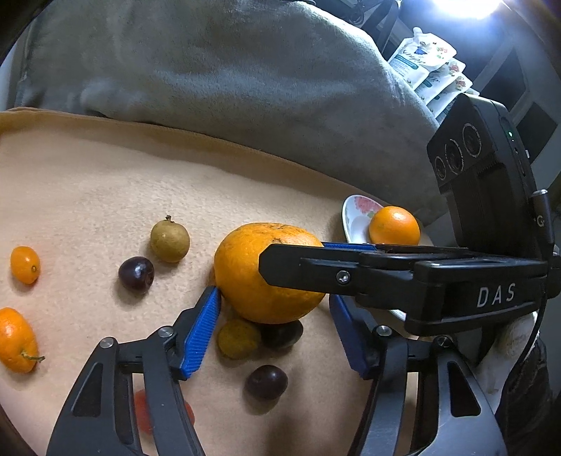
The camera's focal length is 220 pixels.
Are the camera and the spot at pixel [344, 370] separated by more than 0.09 m? Yes or no?
Yes
From the spot at pixel [298, 220], how far is the spot at pixel [405, 96]? Give it in m.
Estimated: 0.204 m.
Which one's further back, the spot at pixel [405, 96] or the spot at pixel [110, 174]?
The spot at pixel [405, 96].
From the camera, how far is the spot at pixel [326, 364]? Give it in m.
Roughly 0.143 m.
Let me know the depth of the spot at pixel [357, 162]. Give it in m.
It's roughly 0.262 m from the lens.
Range to the spot at pixel [298, 220]? Give it in m.
The depth is 0.222 m.
The spot at pixel [357, 162] is how far from the spot at pixel [326, 364]? Give it in m.
Estimated: 0.240 m.
